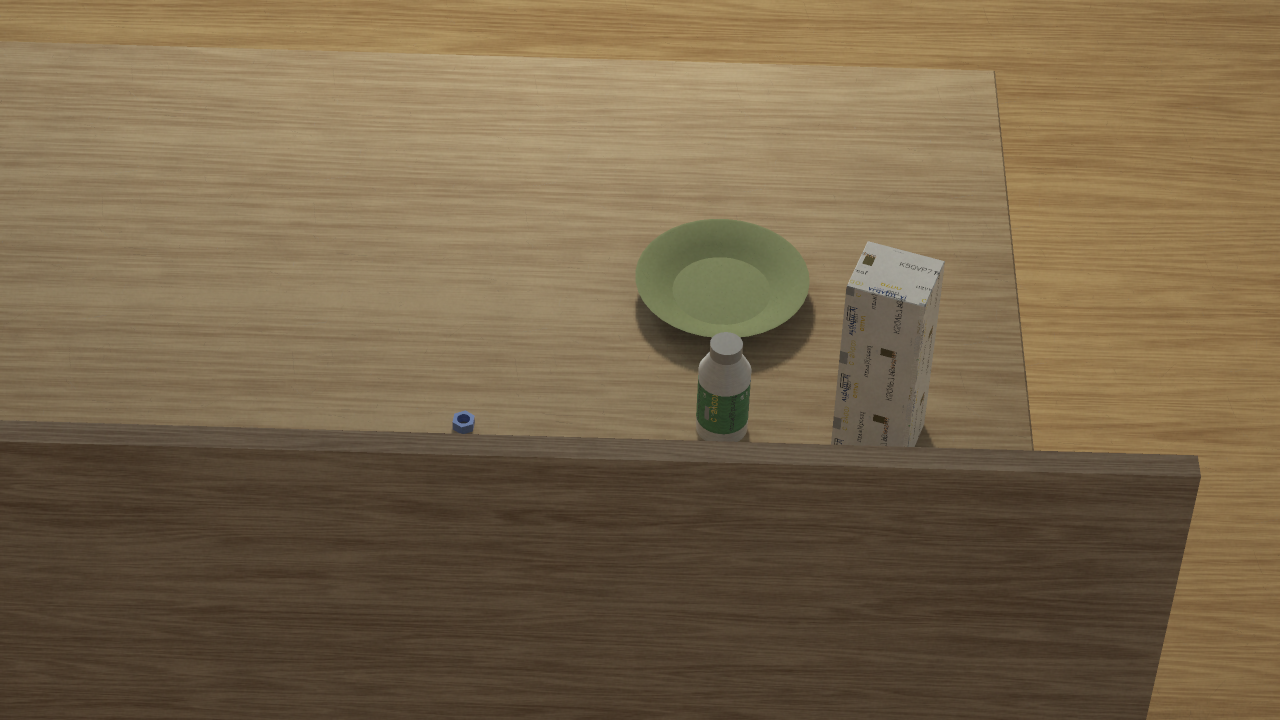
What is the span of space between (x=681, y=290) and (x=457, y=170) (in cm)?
28.9

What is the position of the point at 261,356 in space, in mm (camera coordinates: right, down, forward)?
(-363, -3, 2875)

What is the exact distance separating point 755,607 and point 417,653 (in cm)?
25.1

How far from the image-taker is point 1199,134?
13.469 feet

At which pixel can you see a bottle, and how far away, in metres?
[723,390], 2.754 metres

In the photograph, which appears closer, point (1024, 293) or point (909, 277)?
point (909, 277)

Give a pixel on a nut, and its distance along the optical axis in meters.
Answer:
(463, 418), 2.817 meters

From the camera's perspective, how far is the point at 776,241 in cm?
297.8

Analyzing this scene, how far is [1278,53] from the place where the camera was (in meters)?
4.235

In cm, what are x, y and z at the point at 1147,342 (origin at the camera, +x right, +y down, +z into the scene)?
(64.5, -2.2, 381.3)

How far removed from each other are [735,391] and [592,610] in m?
0.637

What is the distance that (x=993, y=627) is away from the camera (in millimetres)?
2155

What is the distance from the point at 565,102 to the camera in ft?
10.347

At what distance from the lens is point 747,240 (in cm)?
298.7

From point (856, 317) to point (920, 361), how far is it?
0.075 meters

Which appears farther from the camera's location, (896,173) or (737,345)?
(896,173)

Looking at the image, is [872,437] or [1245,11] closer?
[872,437]

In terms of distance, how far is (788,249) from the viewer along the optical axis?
296.9 cm

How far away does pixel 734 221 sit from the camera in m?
2.994
